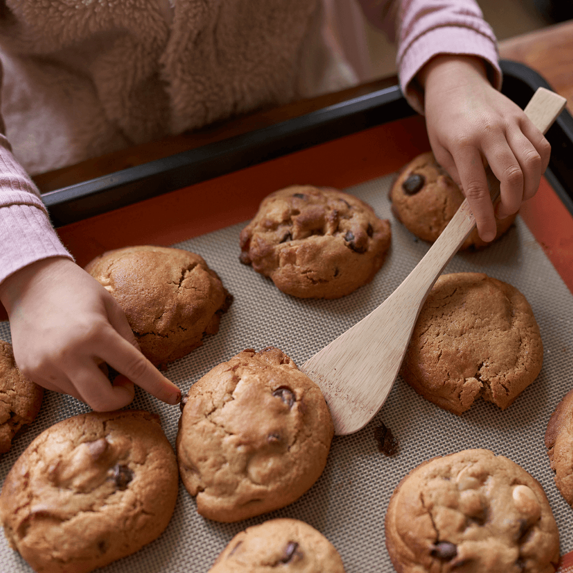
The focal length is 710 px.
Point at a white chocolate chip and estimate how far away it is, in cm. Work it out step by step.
Pixel: (526, 501)
Edges: (516, 485), (538, 518)
Apparent size = sqrt((538 - 516)^2 + (518 - 485)^2) = 40 px
Physical size ≈ 1.8 cm
Depth = focal length * physical size / apparent size = 710 * 1.8 / 40 = 31.9 cm
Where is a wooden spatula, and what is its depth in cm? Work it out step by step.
Pixel: (395, 319)
Edges: (332, 417), (553, 93)
Apparent size = sqrt((553 - 332)^2 + (417 - 93)^2) = 392 px
Physical size ≈ 19.7 cm
Depth = focal length * physical size / apparent size = 710 * 19.7 / 392 = 35.7 cm
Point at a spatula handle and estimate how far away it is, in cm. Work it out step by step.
Pixel: (464, 216)
Edges: (422, 287), (554, 93)
Apparent size = sqrt((554 - 422)^2 + (287 - 93)^2) = 235 px
Physical size ≈ 12.1 cm
Depth = focal length * physical size / apparent size = 710 * 12.1 / 235 = 36.6 cm
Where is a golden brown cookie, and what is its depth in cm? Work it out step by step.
Pixel: (252, 436)
Edges: (212, 519), (288, 357)
Apparent size = sqrt((288 - 212)^2 + (519 - 357)^2) = 179 px
Physical size ≈ 8.3 cm
Depth = focal length * physical size / apparent size = 710 * 8.3 / 179 = 32.9 cm
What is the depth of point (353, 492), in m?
0.340
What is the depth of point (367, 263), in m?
0.391
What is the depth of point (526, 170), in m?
0.349
